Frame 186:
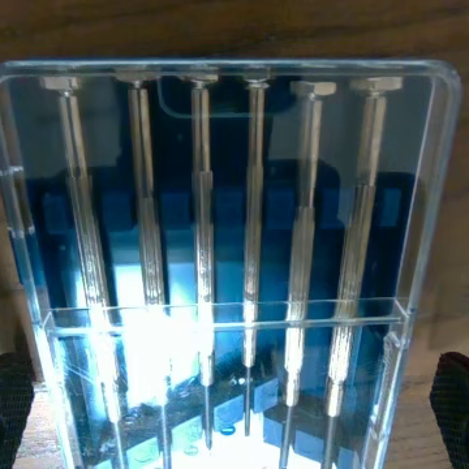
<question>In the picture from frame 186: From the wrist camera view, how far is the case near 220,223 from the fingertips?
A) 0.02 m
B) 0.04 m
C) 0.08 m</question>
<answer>B</answer>
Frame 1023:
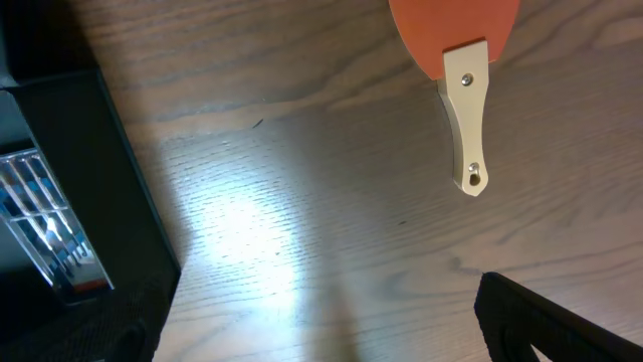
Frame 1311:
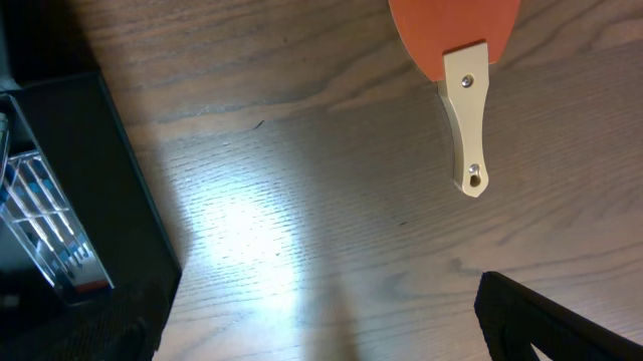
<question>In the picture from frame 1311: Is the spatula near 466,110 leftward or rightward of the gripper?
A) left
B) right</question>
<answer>B</answer>
